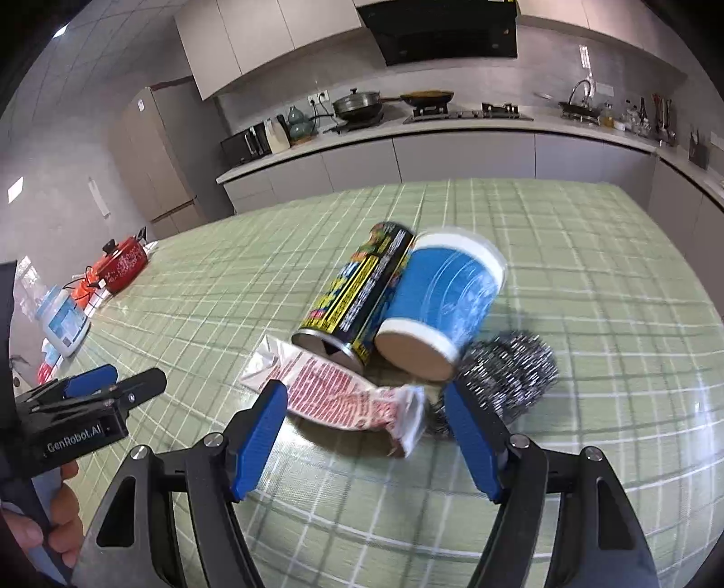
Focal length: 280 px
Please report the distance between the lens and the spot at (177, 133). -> about 52.5 inches
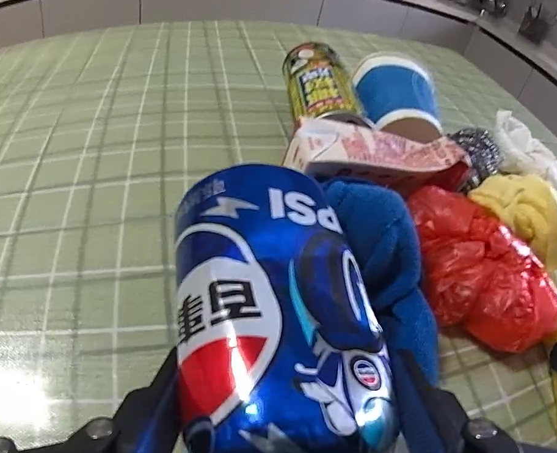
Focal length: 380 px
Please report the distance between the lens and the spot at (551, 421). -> about 5.5 inches
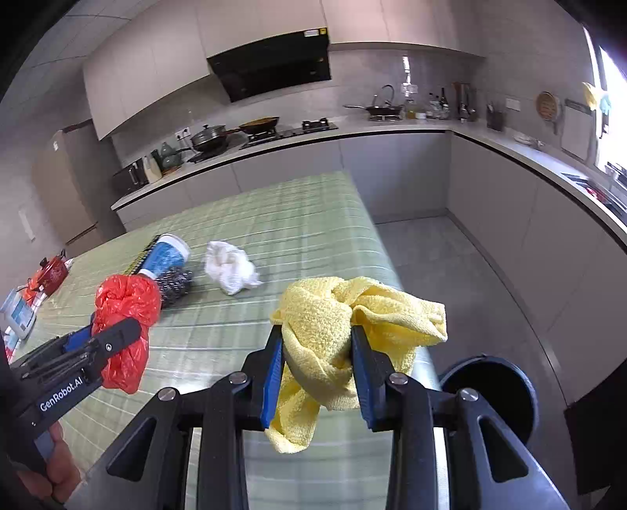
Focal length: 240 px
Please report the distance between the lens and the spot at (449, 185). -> about 65.1 inches
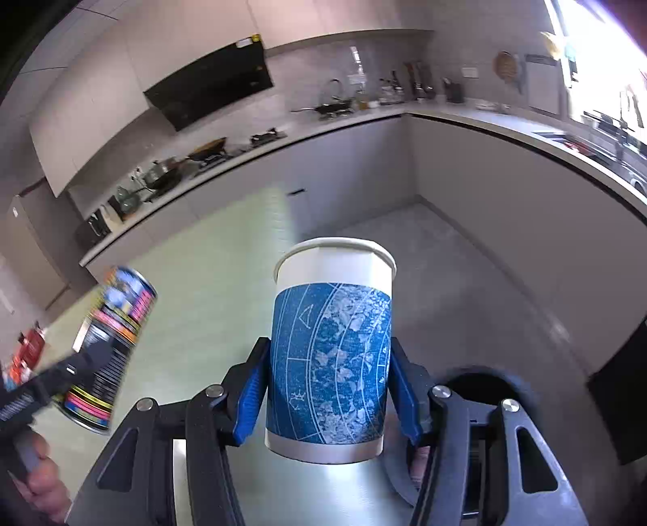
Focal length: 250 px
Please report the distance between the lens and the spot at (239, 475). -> about 5.4 inches
